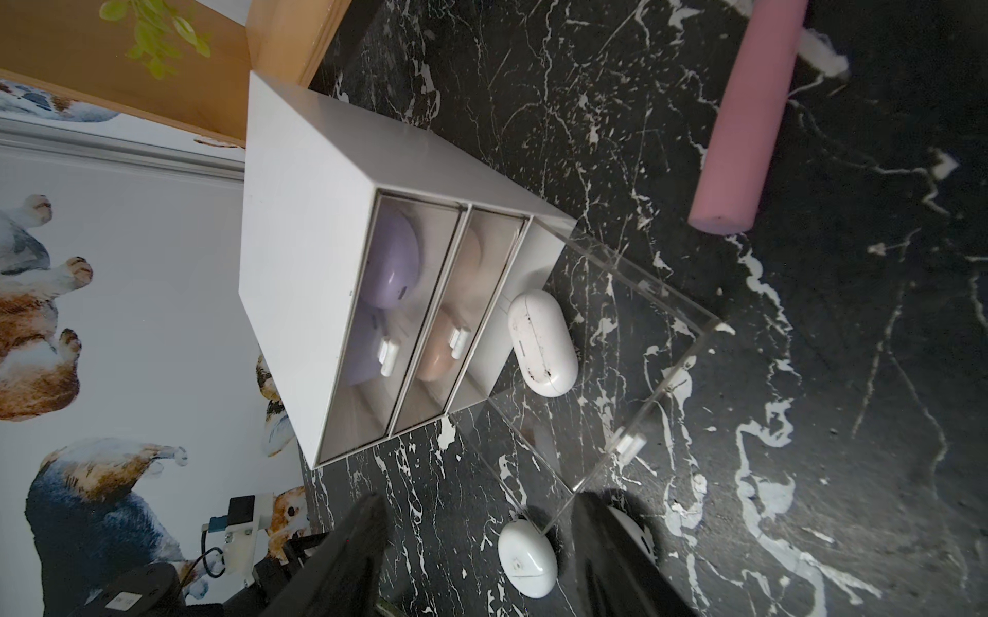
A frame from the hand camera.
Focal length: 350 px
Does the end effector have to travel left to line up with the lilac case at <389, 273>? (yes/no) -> Yes
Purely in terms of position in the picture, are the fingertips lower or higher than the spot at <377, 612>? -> Higher
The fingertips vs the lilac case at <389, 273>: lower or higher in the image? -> Lower
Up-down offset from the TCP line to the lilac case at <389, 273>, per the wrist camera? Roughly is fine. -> Up by 29 millimetres
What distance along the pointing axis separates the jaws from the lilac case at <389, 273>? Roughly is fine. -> 94 millimetres
